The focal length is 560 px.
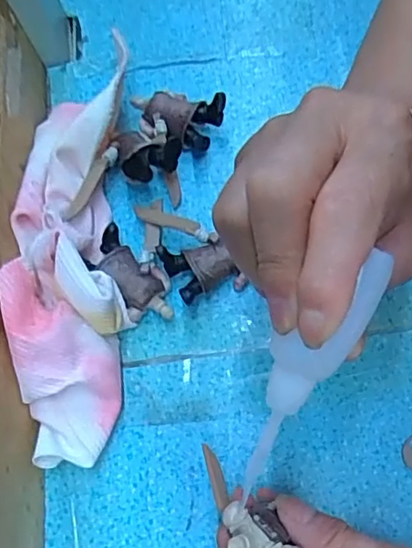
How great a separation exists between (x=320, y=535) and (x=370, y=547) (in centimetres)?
2.0

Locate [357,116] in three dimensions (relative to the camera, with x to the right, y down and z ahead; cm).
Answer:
(5.0, -4.9, 18.6)

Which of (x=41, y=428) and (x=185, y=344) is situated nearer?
(x=41, y=428)

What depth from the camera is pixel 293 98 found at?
0.388 metres

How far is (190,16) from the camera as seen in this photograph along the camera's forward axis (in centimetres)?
42.9

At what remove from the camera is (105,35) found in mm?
428

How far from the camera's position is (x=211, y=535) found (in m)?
0.269

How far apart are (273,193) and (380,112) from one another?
0.049 metres

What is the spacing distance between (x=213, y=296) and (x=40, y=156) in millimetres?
127

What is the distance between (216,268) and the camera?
0.320 m

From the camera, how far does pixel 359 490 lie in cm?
26.9

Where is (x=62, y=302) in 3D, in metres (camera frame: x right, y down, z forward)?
(-0.072, 0.017, 0.301)

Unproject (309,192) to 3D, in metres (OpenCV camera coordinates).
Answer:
(0.032, -0.023, 0.171)

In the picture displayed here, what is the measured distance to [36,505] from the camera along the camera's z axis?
0.280m

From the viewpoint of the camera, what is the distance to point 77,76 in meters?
0.420

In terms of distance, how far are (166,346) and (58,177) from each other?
4.43 inches

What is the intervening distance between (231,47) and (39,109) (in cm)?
13.4

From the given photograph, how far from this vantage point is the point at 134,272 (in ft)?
1.061
